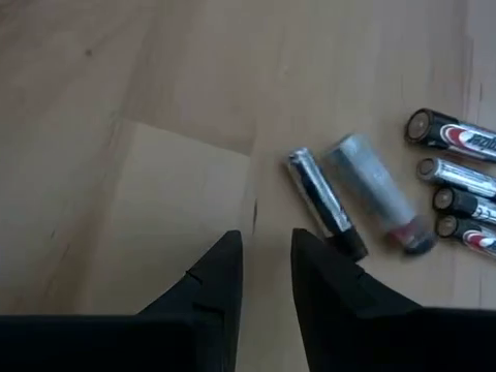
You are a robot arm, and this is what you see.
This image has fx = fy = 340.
Would the horizontal pixel coordinate of the centre be smaller than that of the dark battery at pixel <455, 202>?
yes
Excluding the object nearer the right edge of the view, which one remains, the dark battery at pixel <455, 202> or the silvery battery at pixel <361, 171>?
the silvery battery
